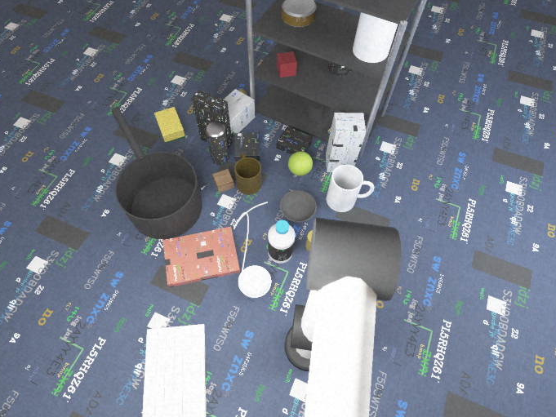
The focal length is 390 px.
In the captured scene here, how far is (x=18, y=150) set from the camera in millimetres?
1138

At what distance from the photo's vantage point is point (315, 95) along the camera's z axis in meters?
1.064

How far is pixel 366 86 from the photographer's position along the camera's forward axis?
1084 millimetres

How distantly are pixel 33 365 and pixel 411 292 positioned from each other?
879 mm

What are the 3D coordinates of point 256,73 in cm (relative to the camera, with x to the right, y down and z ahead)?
(-6.0, -38.3, 110.3)

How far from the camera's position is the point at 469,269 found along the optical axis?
99.2 centimetres

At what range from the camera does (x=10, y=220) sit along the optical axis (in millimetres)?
1025

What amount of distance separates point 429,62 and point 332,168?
58.4cm

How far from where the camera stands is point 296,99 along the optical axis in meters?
1.250

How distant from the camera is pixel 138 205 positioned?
1053 millimetres

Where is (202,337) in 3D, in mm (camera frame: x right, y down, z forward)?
(-169, 290, 881)

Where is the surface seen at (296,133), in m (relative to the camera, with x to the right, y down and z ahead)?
(0.054, -0.221, 1.154)

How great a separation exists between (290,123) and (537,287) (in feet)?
2.539

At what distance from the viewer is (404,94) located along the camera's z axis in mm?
1279

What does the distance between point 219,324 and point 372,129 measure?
719 millimetres

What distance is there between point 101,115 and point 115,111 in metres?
0.217

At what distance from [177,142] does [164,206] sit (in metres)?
0.224

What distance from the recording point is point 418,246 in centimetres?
101.9
